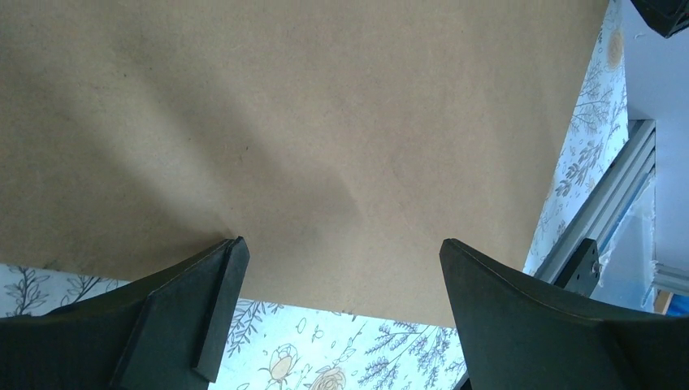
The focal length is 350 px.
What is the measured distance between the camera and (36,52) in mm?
107

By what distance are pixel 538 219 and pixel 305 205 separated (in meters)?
0.245

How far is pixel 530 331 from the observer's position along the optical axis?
0.078 m

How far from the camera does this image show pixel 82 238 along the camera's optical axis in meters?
0.122

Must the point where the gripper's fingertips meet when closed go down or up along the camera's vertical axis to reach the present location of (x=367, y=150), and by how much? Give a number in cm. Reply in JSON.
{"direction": "up", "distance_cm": 4.5}

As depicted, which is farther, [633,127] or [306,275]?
[633,127]

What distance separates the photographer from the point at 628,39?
42.3 cm

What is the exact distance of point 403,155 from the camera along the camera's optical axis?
0.670 feet

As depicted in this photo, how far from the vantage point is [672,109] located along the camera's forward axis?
44.6 cm

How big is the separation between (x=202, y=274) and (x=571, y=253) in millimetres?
392

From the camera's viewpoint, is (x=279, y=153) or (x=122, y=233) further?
(x=279, y=153)

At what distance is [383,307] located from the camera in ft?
0.713

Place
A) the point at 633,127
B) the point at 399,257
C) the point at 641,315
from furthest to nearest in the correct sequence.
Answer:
the point at 633,127, the point at 399,257, the point at 641,315

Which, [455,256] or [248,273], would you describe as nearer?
[455,256]

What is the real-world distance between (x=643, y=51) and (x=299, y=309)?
1.694 ft

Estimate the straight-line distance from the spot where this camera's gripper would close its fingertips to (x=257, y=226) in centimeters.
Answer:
4.0

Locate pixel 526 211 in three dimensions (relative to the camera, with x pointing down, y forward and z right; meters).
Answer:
(0.011, 0.302, 0.156)

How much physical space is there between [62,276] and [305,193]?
0.323ft

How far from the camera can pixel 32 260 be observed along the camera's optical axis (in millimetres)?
115

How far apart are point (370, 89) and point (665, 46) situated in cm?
44.6

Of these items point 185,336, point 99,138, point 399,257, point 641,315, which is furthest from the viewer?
point 399,257

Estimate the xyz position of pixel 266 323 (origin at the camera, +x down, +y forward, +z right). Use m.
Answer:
(0.061, 0.171, -0.039)

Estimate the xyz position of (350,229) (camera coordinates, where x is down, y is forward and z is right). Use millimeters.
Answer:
(17, 191, 2)

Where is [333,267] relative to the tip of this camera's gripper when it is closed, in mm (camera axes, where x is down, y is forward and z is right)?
(18, 39, -5)

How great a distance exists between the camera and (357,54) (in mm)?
175

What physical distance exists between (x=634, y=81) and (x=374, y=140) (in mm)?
463

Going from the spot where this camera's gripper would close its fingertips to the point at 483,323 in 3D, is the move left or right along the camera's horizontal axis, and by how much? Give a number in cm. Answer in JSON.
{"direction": "right", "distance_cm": 4.3}
